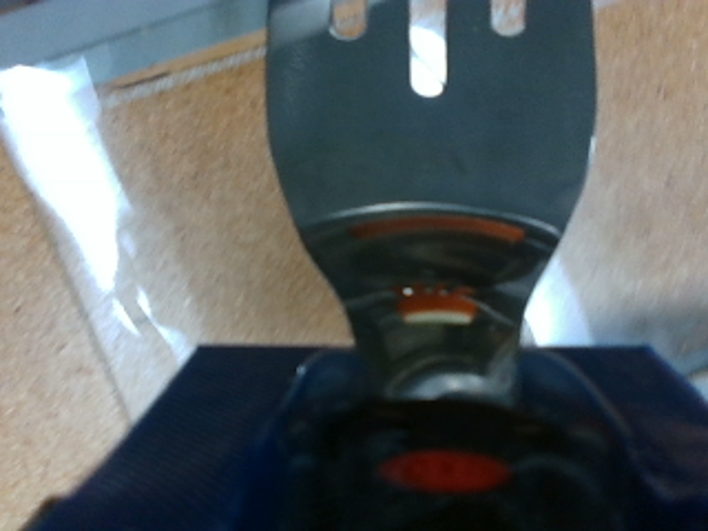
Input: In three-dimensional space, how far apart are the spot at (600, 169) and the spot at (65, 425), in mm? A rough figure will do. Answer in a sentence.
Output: The 3D distance between the spot at (600, 169) and the spot at (65, 425) comes to 212mm.
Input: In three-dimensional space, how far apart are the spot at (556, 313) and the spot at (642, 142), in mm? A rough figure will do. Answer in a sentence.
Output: The 3D distance between the spot at (556, 313) and the spot at (642, 142) comes to 69mm.
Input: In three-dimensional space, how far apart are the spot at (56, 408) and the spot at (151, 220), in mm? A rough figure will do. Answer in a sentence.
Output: The 3D distance between the spot at (56, 408) and the spot at (151, 220) comes to 74mm.
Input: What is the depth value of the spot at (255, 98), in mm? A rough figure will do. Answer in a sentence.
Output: Measured from the camera, the spot at (255, 98) is 242mm away.
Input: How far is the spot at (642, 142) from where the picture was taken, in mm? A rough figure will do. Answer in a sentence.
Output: In this image, the depth of the spot at (642, 142) is roughly 247mm.
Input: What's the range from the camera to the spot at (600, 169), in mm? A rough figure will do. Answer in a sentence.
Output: The distance from the camera to the spot at (600, 169) comes out to 247mm.
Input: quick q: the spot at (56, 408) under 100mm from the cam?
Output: No.
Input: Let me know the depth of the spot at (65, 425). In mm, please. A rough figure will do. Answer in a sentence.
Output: From where the picture was taken, the spot at (65, 425) is about 241mm away.
